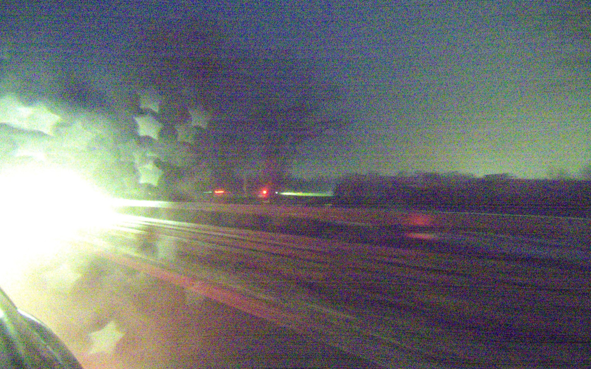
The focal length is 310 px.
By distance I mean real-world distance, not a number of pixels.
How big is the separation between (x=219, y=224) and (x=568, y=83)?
19905 millimetres

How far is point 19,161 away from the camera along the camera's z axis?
83.5 ft

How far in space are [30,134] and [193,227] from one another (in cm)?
2282

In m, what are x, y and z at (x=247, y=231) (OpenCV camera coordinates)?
(-2.62, 2.77, 18.40)

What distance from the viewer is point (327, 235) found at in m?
18.6

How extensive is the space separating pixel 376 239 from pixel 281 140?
7455 mm

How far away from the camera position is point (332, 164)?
17.8m

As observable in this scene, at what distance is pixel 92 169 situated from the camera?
2499 centimetres

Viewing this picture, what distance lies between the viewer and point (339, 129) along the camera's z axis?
1909 cm

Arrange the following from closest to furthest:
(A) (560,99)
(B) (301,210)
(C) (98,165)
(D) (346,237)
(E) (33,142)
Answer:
(B) (301,210), (A) (560,99), (D) (346,237), (C) (98,165), (E) (33,142)

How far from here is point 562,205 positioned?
49.7m

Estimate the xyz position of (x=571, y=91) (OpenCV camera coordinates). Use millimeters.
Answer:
(4977, -1592, 5445)

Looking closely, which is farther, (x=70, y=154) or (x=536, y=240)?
(x=70, y=154)

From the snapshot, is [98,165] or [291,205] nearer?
[291,205]

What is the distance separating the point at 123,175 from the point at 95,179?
539 centimetres

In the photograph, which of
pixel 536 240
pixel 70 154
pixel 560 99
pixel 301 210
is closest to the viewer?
pixel 536 240

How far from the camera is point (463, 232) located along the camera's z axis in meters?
3.24

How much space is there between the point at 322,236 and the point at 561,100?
13.7m

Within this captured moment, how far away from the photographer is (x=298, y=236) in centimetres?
1777

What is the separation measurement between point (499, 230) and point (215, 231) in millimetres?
14019

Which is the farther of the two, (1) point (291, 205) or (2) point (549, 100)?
(2) point (549, 100)

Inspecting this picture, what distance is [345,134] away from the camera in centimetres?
1665

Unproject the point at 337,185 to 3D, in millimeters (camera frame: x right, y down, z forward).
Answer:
(10915, 563, 72150)
